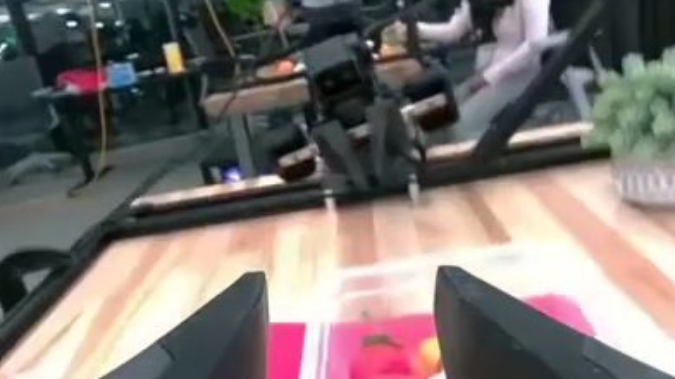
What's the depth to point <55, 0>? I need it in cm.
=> 417.3cm
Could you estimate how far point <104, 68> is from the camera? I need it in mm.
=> 4253mm
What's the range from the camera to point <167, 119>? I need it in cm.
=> 453.1cm
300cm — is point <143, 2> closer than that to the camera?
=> no
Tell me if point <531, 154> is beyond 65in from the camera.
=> no
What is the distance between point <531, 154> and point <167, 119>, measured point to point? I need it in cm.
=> 415.4cm
